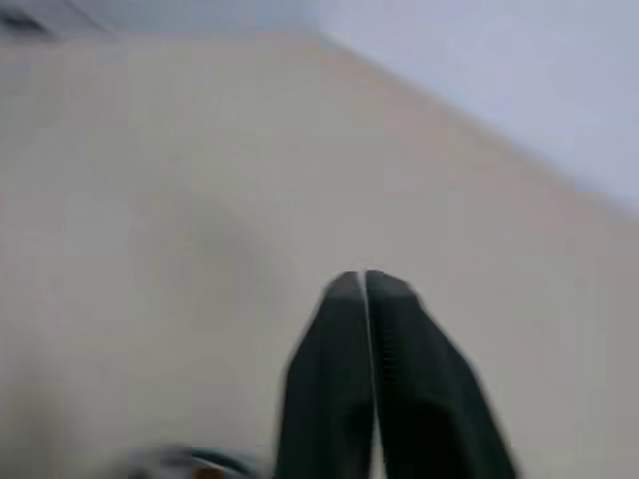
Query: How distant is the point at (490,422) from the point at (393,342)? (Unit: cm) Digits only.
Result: 1.9
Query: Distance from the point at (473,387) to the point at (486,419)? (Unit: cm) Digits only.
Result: 0.5
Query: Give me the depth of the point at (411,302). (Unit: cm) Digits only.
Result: 7.5
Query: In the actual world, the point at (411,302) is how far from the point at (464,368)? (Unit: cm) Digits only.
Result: 1.5
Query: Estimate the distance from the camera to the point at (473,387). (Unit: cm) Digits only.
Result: 6.5
